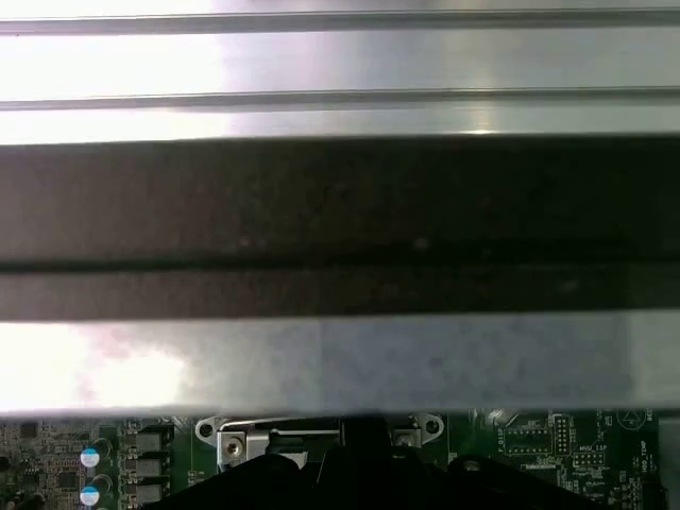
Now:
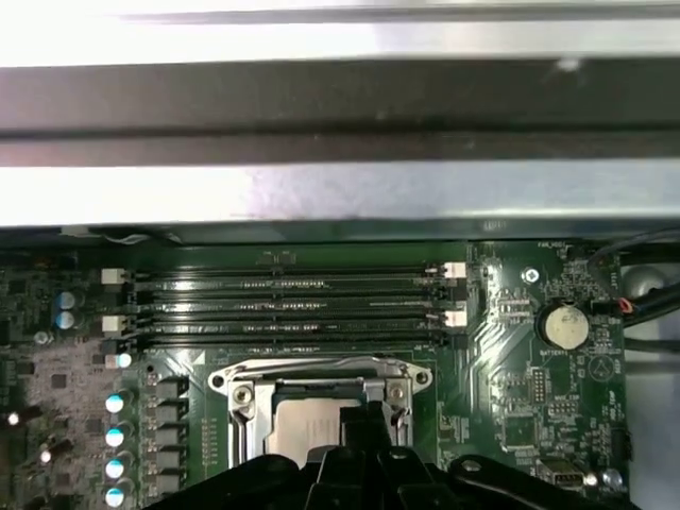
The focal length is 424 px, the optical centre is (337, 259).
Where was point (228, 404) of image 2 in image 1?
[217, 456]
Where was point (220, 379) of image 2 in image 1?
[208, 428]
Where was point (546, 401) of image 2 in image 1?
[570, 451]
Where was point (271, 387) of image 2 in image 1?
[265, 438]
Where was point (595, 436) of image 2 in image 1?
[625, 490]
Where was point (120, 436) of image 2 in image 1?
[96, 494]
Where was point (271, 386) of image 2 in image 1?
[265, 437]
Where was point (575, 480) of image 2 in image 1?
out of view
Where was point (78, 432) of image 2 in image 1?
[49, 488]
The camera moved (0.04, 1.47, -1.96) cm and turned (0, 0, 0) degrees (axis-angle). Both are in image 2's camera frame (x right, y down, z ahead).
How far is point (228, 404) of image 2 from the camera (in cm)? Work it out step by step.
In image 1: (217, 456)
Lens distortion: small
Without the rotation = (217, 456) rotated by (0, 0, 0) degrees = (217, 456)
Shift in y = 456 - 404 = 52 px
Pixels from centre = 456 - 259 = 197 px
Depth = (focal length × move down - pixels from centre × move ahead) / shift = (424 × 1.47 - 197 × (-1.96)) / 52 = (623.28 - (-386.12)) / 52 = 1009.4 / 52 = 19.4 cm
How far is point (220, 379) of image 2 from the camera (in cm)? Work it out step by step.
In image 1: (208, 428)
Lens distortion: small
Without the rotation = (208, 428) rotated by (0, 0, 0) degrees = (208, 428)
Shift in y = 428 - 379 = 49 px
Pixels from centre = 428 - 259 = 169 px
Depth = (focal length × move down - pixels from centre × move ahead) / shift = (424 × 1.47 - 169 × (-1.96)) / 49 = (623.28 - (-331.24)) / 49 = 954.52 / 49 = 19.5 cm
